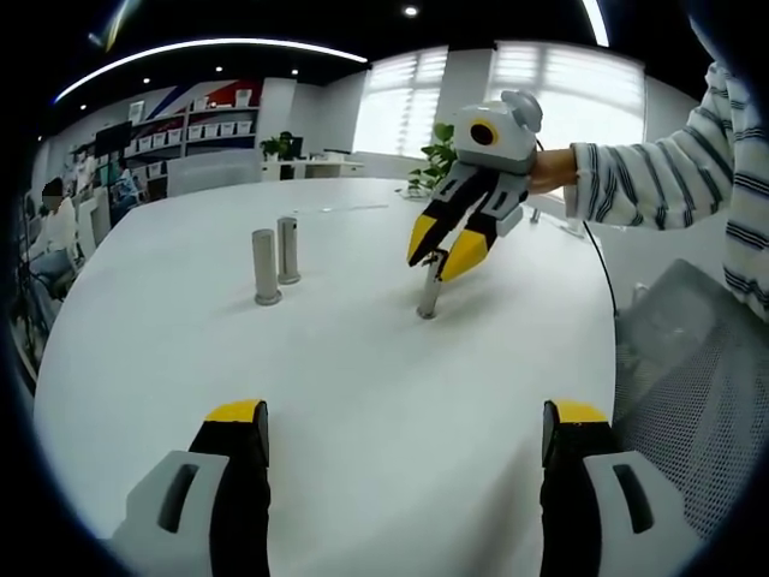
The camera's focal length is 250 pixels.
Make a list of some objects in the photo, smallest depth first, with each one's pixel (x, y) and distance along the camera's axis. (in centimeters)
1. green potted plant: [441, 155]; 81.6 cm
2. white window blind: [397, 113]; 301.4 cm
3. white storage bin: [243, 128]; 336.5 cm
4. white desk: [308, 168]; 348.8 cm

